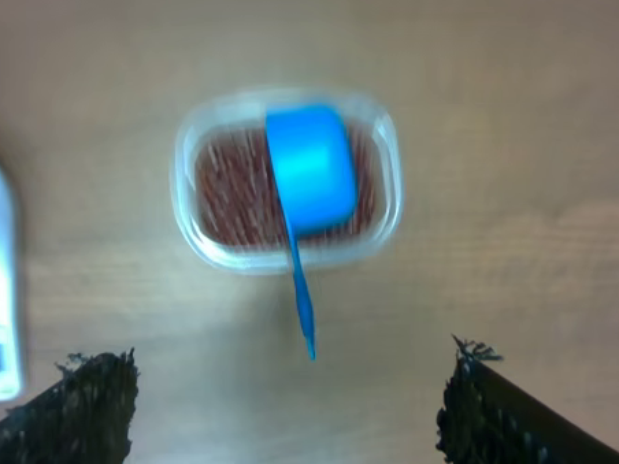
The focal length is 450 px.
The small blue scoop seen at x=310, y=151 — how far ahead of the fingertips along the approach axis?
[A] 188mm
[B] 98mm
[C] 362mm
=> [A] 188mm
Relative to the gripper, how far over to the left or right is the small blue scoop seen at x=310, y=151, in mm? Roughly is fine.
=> 7mm to the right
